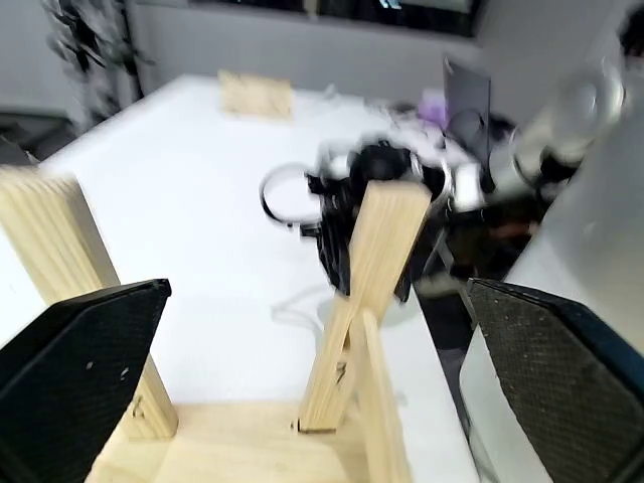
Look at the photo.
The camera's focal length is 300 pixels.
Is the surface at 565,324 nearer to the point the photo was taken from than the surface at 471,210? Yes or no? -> Yes.
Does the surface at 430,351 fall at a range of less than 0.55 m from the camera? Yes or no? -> Yes.
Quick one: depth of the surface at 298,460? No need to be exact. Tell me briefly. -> The z-distance from the camera to the surface at 298,460 is 0.26 m.
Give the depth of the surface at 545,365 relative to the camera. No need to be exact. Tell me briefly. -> From the viewpoint of this photo, the surface at 545,365 is 0.07 m away.
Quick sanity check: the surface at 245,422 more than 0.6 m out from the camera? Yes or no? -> No.
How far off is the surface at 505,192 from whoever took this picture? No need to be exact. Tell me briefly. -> The depth of the surface at 505,192 is 0.35 m.
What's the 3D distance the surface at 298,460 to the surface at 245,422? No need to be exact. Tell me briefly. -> Straight-line distance, the surface at 298,460 to the surface at 245,422: 0.06 m.
